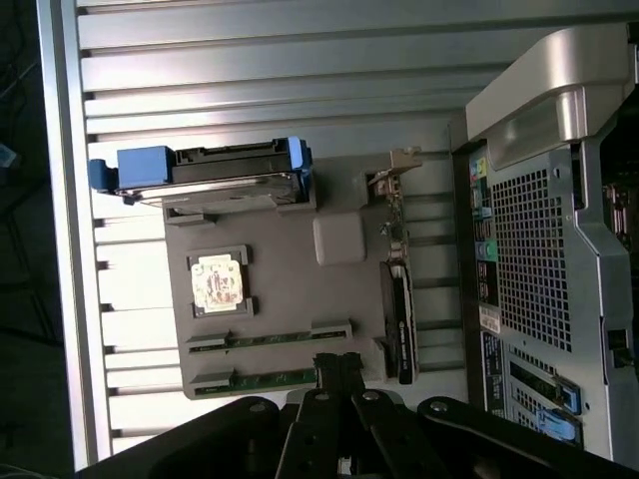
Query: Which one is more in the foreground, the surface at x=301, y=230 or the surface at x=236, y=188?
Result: The surface at x=236, y=188
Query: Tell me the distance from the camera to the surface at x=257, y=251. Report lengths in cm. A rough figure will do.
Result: 36 cm
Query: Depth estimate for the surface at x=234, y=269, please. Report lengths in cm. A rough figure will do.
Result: 35 cm
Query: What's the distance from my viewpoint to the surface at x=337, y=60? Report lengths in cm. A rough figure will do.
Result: 37 cm
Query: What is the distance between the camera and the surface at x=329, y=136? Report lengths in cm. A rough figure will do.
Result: 37 cm
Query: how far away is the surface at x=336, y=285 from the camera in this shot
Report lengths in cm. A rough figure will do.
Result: 36 cm
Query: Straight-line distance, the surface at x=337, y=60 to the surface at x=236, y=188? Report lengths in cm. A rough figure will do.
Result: 21 cm
